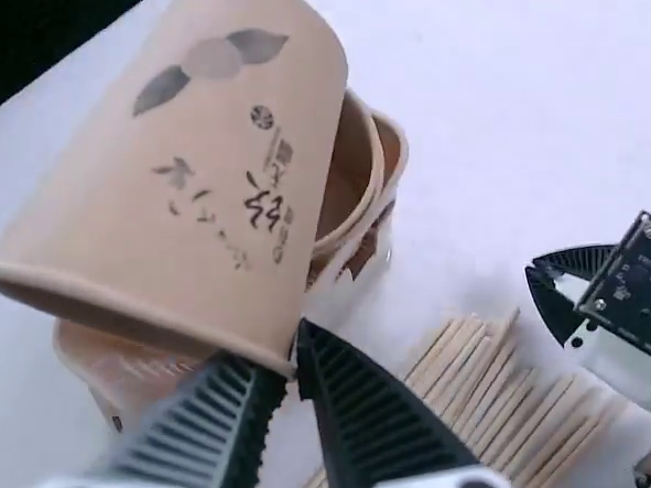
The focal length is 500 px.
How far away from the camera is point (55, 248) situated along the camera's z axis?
12.0 centimetres

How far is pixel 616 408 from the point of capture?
0.304 metres

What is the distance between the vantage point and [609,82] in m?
0.346

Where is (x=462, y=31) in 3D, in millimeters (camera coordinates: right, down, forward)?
(97, -151, 360)

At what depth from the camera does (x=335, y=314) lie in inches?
12.77

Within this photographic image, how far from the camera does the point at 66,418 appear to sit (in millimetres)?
325

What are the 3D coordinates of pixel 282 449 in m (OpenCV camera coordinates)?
(-0.027, 0.128, 0.314)

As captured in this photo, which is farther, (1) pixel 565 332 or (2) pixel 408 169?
(2) pixel 408 169

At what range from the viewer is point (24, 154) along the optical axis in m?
0.366

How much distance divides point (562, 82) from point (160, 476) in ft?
1.155

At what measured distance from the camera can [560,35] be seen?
354 millimetres

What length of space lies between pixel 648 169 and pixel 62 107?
0.413m

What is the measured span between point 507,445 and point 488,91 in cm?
22.8

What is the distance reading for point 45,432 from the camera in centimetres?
32.4

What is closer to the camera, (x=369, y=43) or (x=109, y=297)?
(x=109, y=297)

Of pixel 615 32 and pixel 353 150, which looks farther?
pixel 615 32

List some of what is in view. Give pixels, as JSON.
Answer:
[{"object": "paper cup", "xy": [185, 207]}, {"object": "stacked paper cups", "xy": [368, 185]}, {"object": "basket", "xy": [97, 361]}]

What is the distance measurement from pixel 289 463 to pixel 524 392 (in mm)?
149
